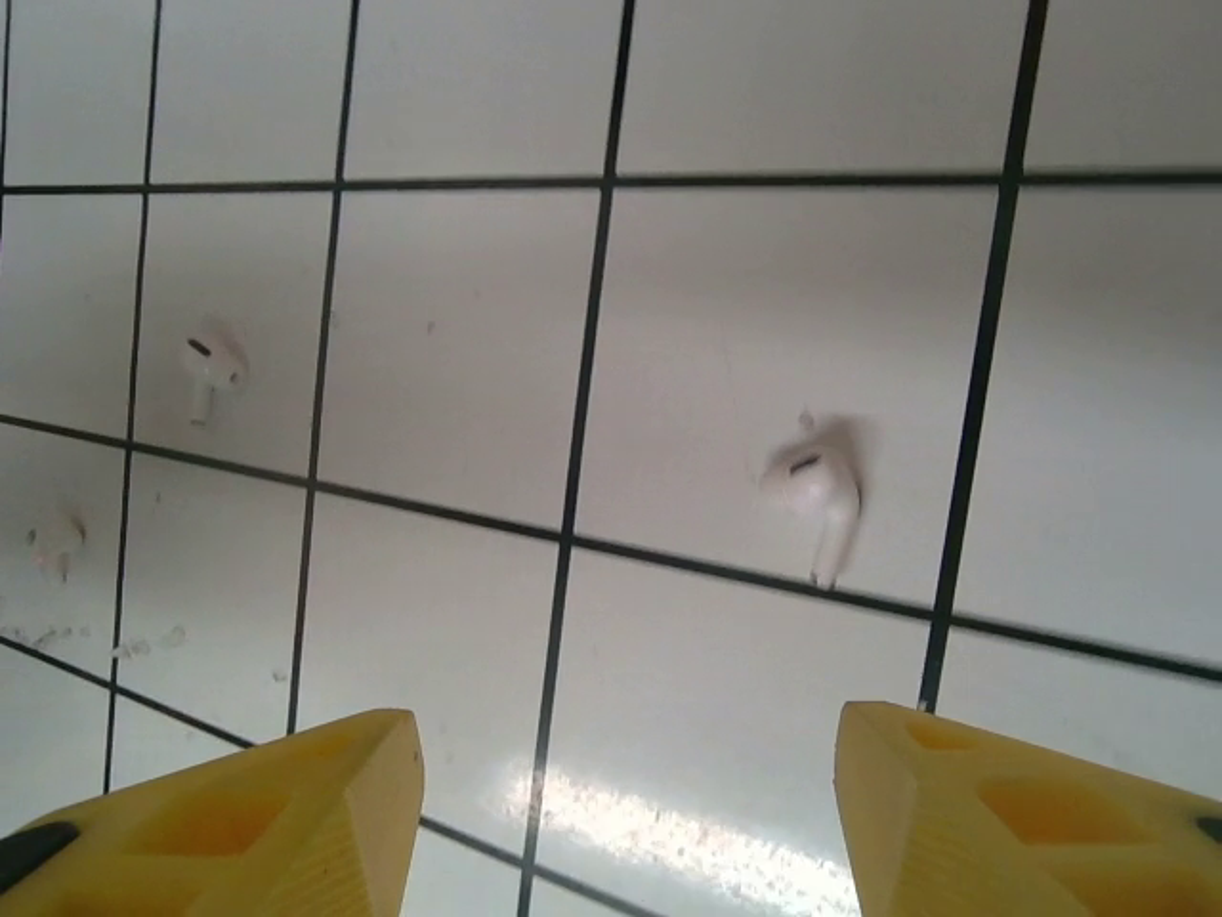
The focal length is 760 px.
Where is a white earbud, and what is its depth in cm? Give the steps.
Location: (808, 478)
Edges: (790, 450), (847, 551)
Span in pixels = sqrt((847 - 790)^2 + (551 - 450)^2) = 116 px
Real span ≈ 2.8 cm
Distance from the camera = focal length * real span / span in pixels = 760 * 2.8 / 116 = 18.3 cm
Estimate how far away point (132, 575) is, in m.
0.30
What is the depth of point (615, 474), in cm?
20.9
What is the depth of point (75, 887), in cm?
5.6
